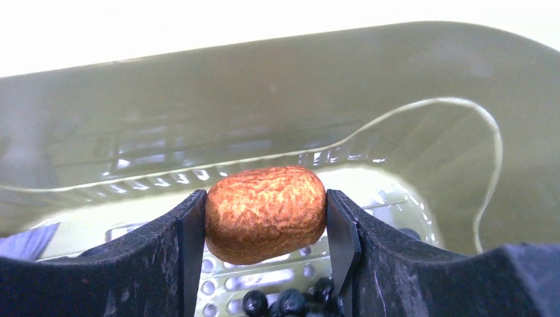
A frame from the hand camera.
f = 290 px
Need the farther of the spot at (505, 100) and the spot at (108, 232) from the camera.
the spot at (108, 232)
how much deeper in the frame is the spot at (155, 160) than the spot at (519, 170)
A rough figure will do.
approximately 2 in
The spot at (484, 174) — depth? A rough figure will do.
approximately 6 in
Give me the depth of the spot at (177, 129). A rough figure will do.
approximately 6 in
